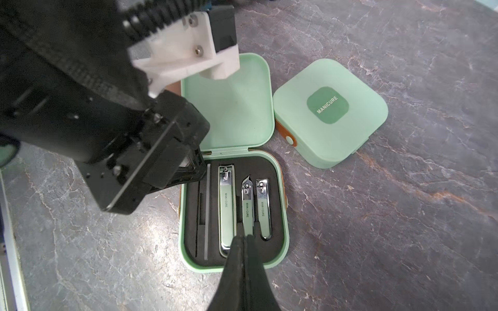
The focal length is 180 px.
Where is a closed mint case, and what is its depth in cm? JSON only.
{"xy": [358, 120], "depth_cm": 19.5}
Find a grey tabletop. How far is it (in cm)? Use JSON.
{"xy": [391, 229], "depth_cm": 18.1}
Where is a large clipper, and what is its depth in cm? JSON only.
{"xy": [226, 207], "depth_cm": 18.3}
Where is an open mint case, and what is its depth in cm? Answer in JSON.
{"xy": [204, 265], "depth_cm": 16.7}
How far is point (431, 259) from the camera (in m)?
0.170
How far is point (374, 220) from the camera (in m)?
0.184
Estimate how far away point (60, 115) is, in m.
0.074
